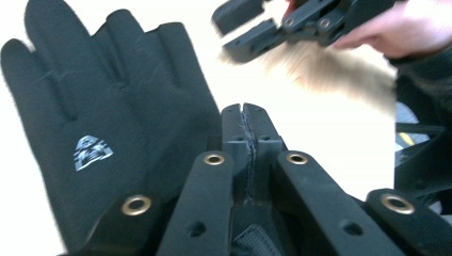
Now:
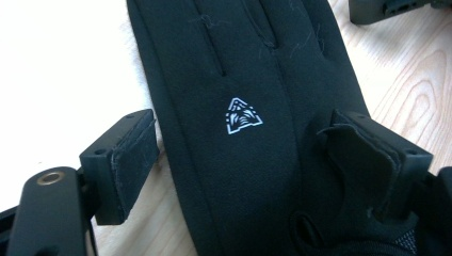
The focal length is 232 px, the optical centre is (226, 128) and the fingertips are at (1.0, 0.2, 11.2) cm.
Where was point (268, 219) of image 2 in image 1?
[138, 239]
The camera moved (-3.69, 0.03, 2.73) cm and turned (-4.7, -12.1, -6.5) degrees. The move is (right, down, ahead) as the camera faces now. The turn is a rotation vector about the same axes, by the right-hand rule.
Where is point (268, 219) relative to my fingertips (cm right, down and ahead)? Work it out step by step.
In image 1: (138, 239)
Lens distortion: small
Corrected for the turn = (138, 239) rotated by (4.7, 12.1, 6.5) degrees = (183, 204)
Shift in x = 183 - 268 = -85 px
Pixels from centre = 183 - 226 = -43 px
Depth = (focal length * move right - pixels from centre * move ahead) / shift = (232 * (-3.69) - (-43) * 2.73) / (-85) = (-856.08 - (-117.39)) / (-85) = -738.69 / (-85) = 8.7 cm
Right of the camera = (x - centre x) * depth / focal length = (268 - 226) * 8.7 / 232 = 1.6 cm
Down from the camera = (y - centre y) * depth / focal length = (219 - 128) * 8.7 / 232 = 3.4 cm
Offset = (right, down, depth) - fingertips = (1.6, 3.4, 8.7) - (1.0, 0.2, 11.2) = (0.6, 3.2, -2.5) cm
Between the fingers? no
